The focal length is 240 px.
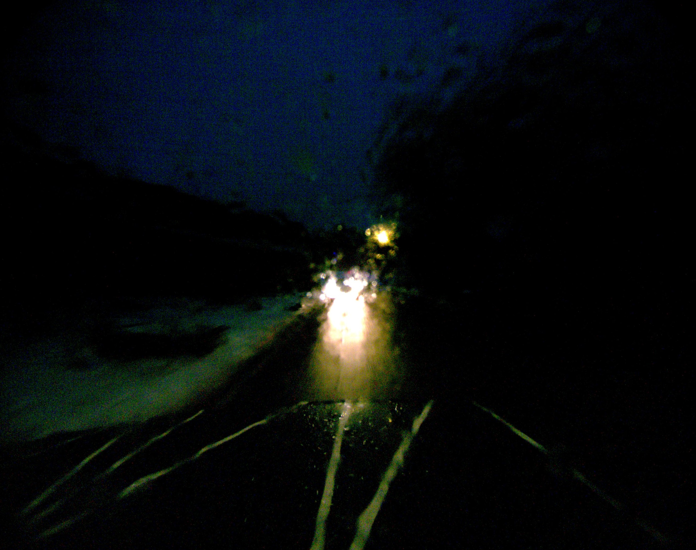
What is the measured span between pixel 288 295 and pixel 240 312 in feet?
34.4

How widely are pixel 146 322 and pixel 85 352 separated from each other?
4023mm

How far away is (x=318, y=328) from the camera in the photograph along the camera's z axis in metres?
8.00

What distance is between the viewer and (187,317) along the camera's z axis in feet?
29.9

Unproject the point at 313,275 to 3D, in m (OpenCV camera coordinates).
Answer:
(-4.31, -0.23, 29.23)

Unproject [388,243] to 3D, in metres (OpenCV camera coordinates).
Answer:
(4.07, -3.50, 25.27)

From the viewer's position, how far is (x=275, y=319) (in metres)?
9.28

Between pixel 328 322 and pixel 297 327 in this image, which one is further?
pixel 328 322

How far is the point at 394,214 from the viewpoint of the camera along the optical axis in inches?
499

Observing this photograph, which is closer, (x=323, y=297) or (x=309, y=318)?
(x=309, y=318)

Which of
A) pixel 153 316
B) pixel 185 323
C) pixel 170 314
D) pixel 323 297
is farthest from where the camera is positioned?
pixel 323 297

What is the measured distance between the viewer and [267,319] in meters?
9.25

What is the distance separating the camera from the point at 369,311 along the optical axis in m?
9.10

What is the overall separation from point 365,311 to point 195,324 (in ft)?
18.9

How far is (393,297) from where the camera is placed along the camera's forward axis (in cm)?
1469

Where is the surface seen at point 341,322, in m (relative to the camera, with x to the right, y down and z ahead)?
(-0.30, 1.63, 8.79)

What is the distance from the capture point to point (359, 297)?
15169 millimetres

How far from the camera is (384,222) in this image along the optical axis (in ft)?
43.2

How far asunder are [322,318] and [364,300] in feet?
12.3

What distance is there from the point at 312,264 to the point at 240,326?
853 inches

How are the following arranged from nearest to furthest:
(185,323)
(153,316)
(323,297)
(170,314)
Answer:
(185,323)
(153,316)
(170,314)
(323,297)

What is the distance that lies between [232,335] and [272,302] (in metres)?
7.90
